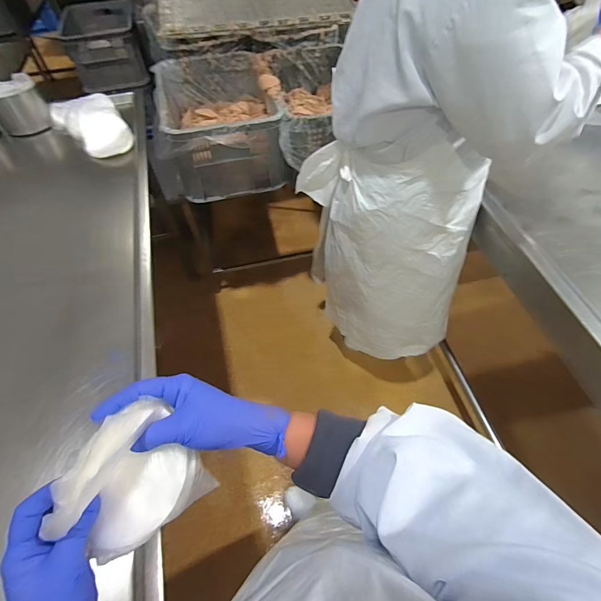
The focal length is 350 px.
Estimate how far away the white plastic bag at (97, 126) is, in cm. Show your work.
Edge pixels: (54, 125), (128, 125)
True size ≈ 22.7 cm
Apparent size = 128 − 54 = 74 px
Distance from the camera = focal length × true size ÷ apparent size = 350 × 22.7 ÷ 74 = 107.4 cm
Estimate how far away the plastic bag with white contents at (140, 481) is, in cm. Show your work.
Edge pixels: (46, 541), (171, 444)
True size ≈ 13.1 cm
Apparent size = √((171 − 46)² + (541 − 444)²) = 158 px
Distance from the camera = focal length × true size ÷ apparent size = 350 × 13.1 ÷ 158 = 29.0 cm
